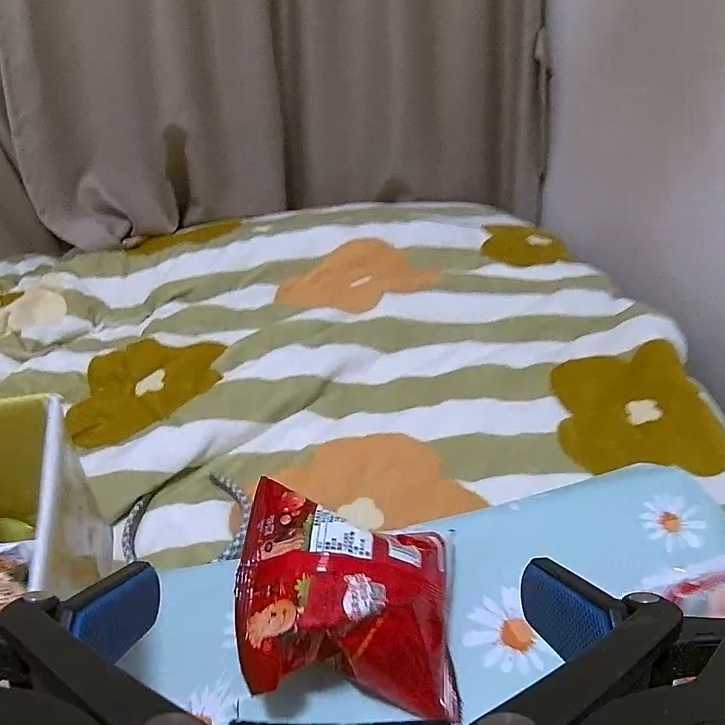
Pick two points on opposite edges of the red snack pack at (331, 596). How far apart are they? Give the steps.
True span ≈ 10.8 cm
Edge pixels: (236, 582), (446, 613)
Span in the image = sqrt((446 - 236)^2 + (613 - 582)^2) = 212 px
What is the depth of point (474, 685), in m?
0.281
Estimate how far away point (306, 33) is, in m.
1.036
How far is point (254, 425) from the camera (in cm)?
69.3
